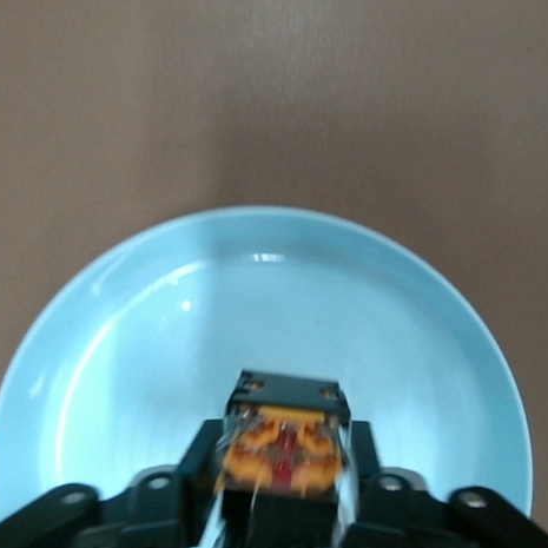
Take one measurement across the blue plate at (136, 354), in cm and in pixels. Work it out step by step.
Actual size ≈ 17.0 cm
Edges: (9, 368), (503, 357)
Apparent size = √((503 − 9)² + (368 − 357)²) = 494 px
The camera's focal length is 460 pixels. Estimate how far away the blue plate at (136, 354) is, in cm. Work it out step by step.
Distance from the camera = focal length × actual size / apparent size = 460 × 17.0 / 494 = 15.8 cm
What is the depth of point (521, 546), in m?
0.093
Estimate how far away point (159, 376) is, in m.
0.169
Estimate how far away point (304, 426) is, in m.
0.135
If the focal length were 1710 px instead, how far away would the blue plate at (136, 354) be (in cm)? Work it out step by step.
Distance from the camera = focal length × actual size / apparent size = 1710 × 17.0 / 494 = 58.8 cm
